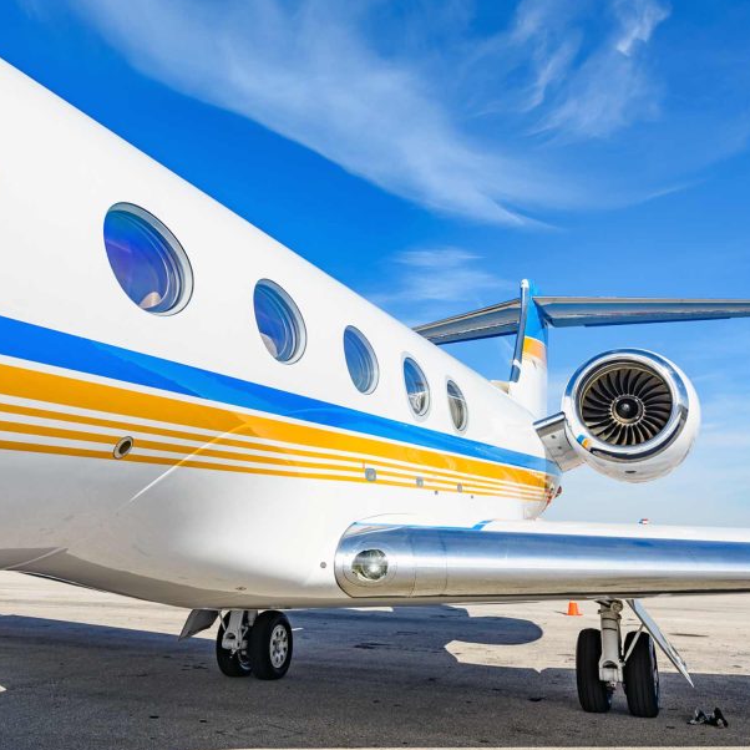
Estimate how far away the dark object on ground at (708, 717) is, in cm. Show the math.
Edge pixels: (688, 720), (729, 725)
Real span: about 28.3 cm
Span in the image = sqrt((729 - 688)^2 + (725 - 720)^2) = 41 px
Focal length: about 870 px
Depth = focal length * real span / span in the image = 870 * 28.3 / 41 = 600.5 cm
